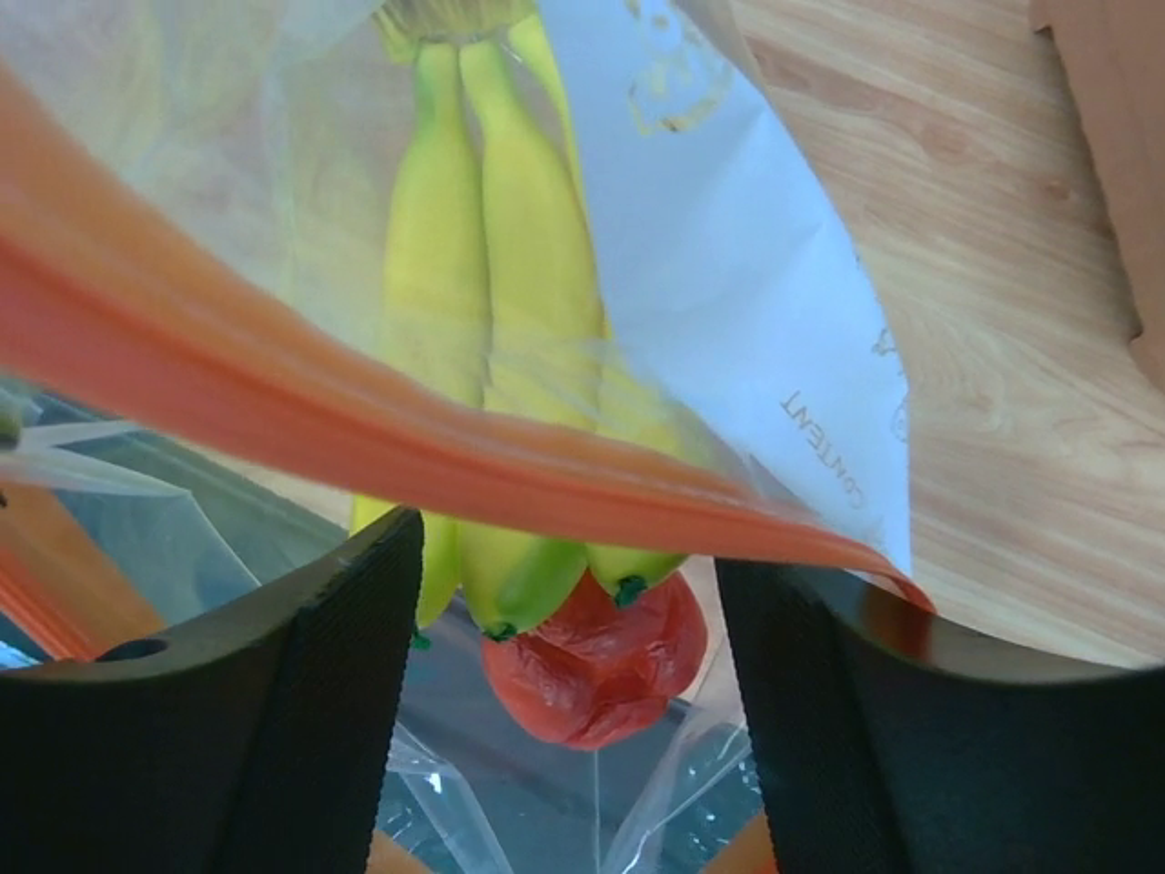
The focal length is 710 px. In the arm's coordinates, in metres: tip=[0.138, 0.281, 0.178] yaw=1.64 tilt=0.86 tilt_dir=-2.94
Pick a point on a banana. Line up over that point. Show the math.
Banana: at (519, 574)
Going straight down, the gripper lands at: (628, 475)
Gap right in the image ≈ -0.015 m
Gap up in the image ≈ -0.013 m
Image right, in the arm's axes = (cos(yaw), sin(yaw)) = (cos(1.64), sin(1.64)) = (-0.069, 0.998)
Image up, in the arm's axes = (-sin(yaw), cos(yaw)) = (-0.998, -0.069)
Move = gap right * image right + gap up * image up = -0.015 * (-0.069, 0.998) + (-0.013) * (-0.998, -0.069) = (0.014, -0.014) m
Target = tip + move = (0.138, 0.281) + (0.014, -0.014) = (0.152, 0.267) m
Distance to move = sqrt(0.014^2 + (-0.014)^2) = 0.01980 m
Lined up to begin with (within 0.02 m)? 0.01980 < 0.02, so yes
